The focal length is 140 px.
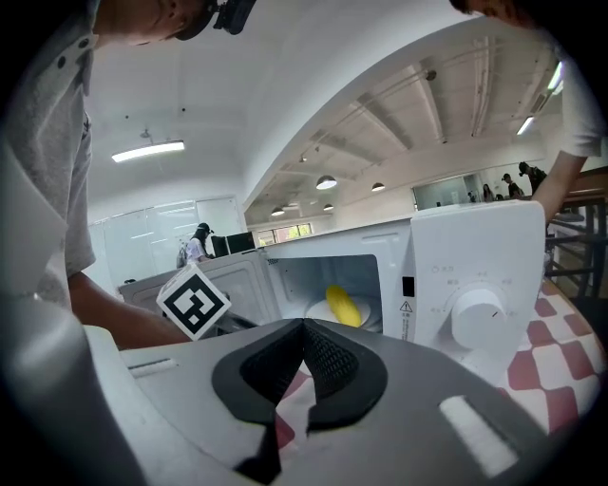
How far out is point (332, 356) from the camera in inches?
2.72

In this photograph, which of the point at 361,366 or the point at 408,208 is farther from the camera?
the point at 408,208

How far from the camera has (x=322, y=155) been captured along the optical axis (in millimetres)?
3720

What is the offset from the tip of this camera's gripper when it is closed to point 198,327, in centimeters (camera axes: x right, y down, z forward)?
(-11.1, 3.8, 2.0)

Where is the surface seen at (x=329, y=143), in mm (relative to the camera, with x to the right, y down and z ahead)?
(674, -2753, 3364)

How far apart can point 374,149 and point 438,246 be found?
5.38 m

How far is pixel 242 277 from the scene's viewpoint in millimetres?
333

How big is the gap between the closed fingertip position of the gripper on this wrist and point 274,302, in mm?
288

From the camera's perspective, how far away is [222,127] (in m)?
2.13

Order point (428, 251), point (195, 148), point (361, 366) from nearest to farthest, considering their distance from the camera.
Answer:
point (361, 366) < point (428, 251) < point (195, 148)

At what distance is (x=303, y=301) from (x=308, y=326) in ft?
1.16

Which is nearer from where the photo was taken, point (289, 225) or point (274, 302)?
point (274, 302)

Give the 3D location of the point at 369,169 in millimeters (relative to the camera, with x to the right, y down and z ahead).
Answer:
(2530, -2990, 4942)

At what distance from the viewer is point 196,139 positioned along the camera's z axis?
86.67 inches

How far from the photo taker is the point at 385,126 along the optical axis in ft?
9.42

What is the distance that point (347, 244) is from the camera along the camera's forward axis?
0.17 metres

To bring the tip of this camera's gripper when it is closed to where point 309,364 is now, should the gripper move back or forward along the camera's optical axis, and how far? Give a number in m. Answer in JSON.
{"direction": "back", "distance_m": 0.021}

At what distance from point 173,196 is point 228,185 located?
1271mm

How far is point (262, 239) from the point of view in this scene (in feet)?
15.24

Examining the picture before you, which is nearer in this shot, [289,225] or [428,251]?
[428,251]

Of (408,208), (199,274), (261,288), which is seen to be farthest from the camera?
(408,208)

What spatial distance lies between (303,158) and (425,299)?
3893mm

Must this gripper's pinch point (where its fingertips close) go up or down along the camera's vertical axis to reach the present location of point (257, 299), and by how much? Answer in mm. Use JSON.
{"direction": "down", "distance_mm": 84}

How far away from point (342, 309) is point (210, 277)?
29.8 cm

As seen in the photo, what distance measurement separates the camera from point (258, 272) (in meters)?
0.35

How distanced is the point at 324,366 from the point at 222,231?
3530 mm

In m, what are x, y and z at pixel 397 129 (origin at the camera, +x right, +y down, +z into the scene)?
(2.656, -3.317, 2.991)
